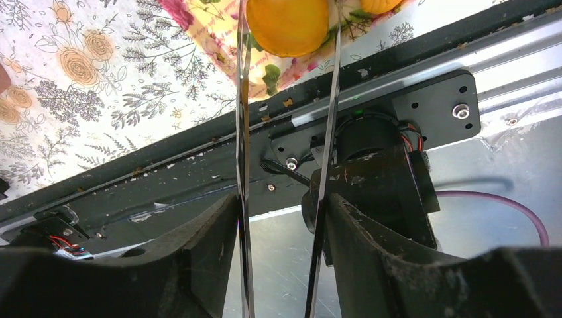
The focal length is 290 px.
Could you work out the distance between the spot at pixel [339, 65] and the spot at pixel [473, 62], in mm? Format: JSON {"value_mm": 114}
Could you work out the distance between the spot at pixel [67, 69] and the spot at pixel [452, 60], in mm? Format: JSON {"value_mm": 382}
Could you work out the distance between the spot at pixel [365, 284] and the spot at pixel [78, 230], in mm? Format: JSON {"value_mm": 580}
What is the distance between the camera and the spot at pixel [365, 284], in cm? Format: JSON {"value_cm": 7.3}
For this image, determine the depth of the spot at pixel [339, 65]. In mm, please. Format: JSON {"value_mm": 245}
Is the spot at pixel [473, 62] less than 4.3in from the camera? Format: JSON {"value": false}
